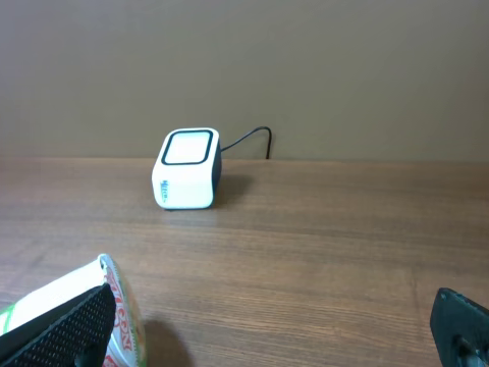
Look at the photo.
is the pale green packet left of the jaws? Yes
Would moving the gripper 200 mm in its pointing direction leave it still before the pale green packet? No
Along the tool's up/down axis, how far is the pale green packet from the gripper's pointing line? Shift 130 mm down to line up.
